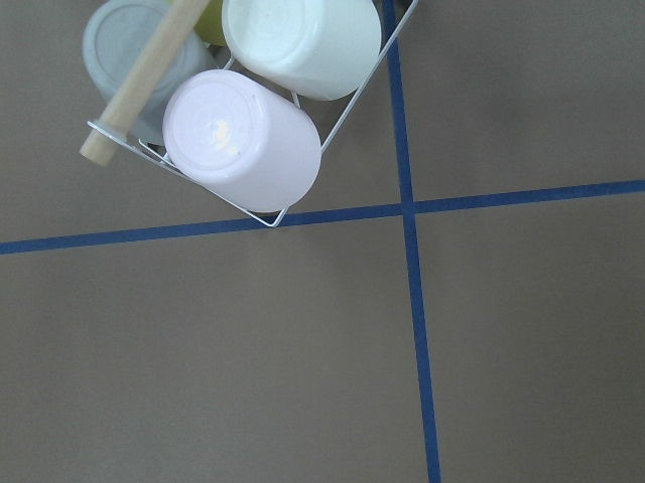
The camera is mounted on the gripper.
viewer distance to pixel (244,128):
23.0 cm.
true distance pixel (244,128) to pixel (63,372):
30.2 cm.
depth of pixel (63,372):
40.1 cm.
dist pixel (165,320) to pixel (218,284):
5.4 cm.
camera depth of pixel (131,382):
39.7 cm.
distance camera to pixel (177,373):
39.5 cm.
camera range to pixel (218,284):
39.4 cm.
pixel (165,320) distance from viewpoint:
39.7 cm.
